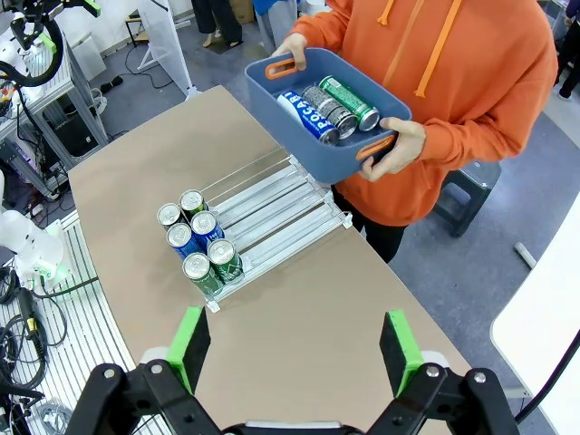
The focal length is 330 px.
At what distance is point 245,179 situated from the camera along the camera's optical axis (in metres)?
0.837

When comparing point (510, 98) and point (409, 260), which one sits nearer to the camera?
point (510, 98)

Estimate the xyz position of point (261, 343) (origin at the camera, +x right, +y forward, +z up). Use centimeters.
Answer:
(-5.7, 65.0, -24.8)

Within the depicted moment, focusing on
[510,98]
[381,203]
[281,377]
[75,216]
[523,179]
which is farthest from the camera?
[523,179]

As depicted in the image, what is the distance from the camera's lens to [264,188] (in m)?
0.816

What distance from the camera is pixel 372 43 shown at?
563 millimetres

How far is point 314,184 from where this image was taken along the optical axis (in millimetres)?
815

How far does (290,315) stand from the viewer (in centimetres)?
67.7

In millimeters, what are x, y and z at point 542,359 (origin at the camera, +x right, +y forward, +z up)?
(642, 592, -338)

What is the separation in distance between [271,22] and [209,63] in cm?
73.4

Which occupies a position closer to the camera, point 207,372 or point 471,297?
point 207,372

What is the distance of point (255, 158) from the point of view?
0.869 metres

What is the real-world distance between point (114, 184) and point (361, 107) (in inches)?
27.93

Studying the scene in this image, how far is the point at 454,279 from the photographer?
63.56 inches

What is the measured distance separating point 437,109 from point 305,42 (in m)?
0.304

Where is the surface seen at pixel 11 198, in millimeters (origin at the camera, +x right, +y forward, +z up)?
(-2139, 1848, 206)

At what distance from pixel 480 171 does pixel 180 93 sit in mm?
2121

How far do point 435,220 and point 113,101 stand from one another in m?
2.565

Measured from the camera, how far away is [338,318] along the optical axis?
671 millimetres

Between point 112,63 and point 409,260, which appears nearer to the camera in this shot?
point 409,260

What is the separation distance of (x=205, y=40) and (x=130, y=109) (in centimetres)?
102.5

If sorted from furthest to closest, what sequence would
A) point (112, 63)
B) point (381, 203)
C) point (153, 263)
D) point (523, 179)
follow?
point (112, 63)
point (523, 179)
point (381, 203)
point (153, 263)

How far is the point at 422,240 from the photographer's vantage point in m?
1.722
